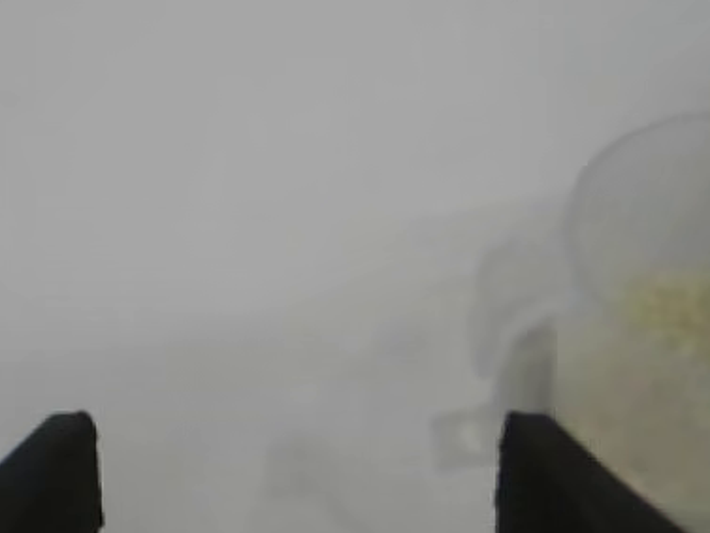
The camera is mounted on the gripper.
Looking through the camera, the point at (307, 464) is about 24.7 cm away.
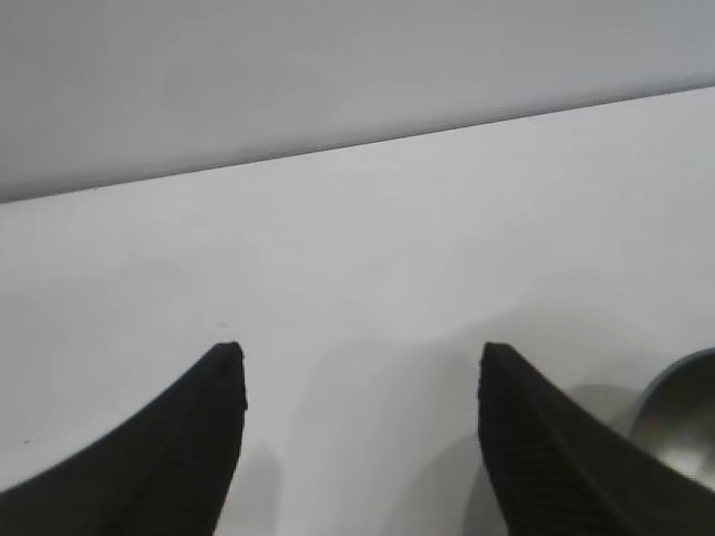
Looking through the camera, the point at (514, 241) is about 39.7 cm away.
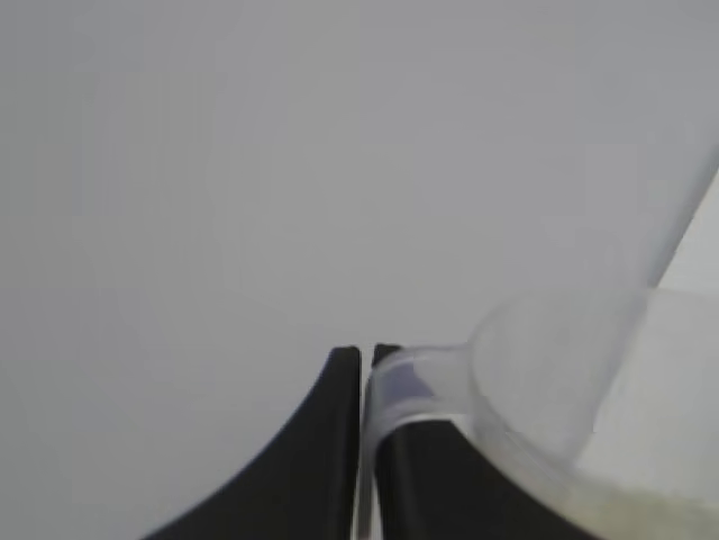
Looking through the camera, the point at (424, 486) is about 7.1 cm away.
